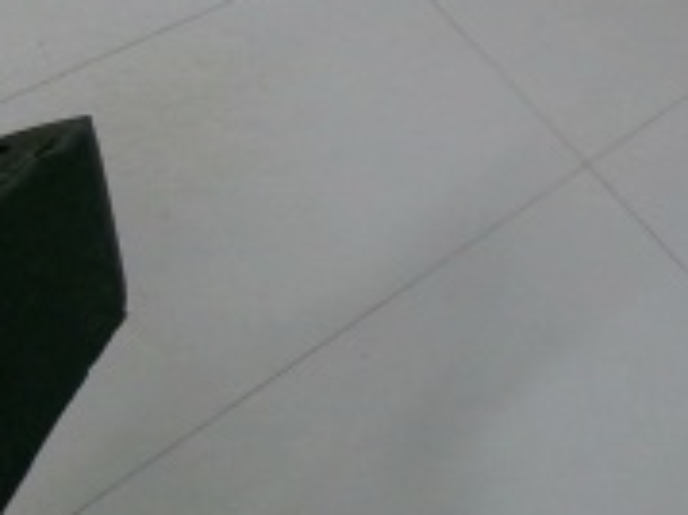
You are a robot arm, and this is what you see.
Question: How much distance separates the camera from the point at (540, 98)?
Answer: 22 cm

Question: What is the Euclidean distance between the point at (578, 493) and the point at (589, 44)?
Answer: 13 cm

Question: Would you say the point at (613, 278) sits under 9 cm away from the camera?
Answer: no

Question: how far the point at (620, 278) from the point at (105, 98)
Answer: 13 cm

Question: What distance separates the point at (290, 436) from the camera?
Answer: 18 cm

Question: At what distance from the camera does the point at (578, 493) appear?
Answer: 17 cm

Question: Which is farther out, the point at (589, 44) or the point at (620, 278)?
Answer: the point at (589, 44)

